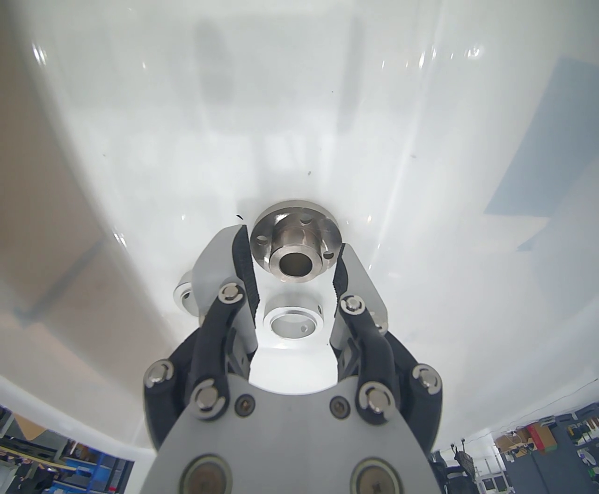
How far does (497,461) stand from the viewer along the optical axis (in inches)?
106.49

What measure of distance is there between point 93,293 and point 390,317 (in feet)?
0.744

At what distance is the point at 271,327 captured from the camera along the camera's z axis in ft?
0.617

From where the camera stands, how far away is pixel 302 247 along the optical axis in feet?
0.397

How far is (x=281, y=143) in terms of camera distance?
11.1 centimetres

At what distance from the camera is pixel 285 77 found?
0.094 m

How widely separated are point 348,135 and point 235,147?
0.056 meters

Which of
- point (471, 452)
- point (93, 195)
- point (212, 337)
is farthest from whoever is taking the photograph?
point (471, 452)

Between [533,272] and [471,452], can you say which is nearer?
[533,272]

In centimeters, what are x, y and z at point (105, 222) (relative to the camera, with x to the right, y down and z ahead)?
(-12.2, -1.8, 14.1)

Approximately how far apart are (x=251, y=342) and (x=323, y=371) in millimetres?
219

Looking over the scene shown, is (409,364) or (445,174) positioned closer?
(409,364)

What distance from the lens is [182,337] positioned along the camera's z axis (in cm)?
22.6

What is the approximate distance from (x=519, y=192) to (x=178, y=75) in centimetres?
18.9

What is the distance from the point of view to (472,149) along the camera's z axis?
108 mm

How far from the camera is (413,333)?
21.6cm

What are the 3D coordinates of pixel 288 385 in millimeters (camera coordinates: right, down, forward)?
(-5, 183, 297)

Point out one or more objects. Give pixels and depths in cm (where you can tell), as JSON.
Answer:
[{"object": "flanged hub", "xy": [293, 255], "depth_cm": 12.6}, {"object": "ring", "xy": [293, 322]}]
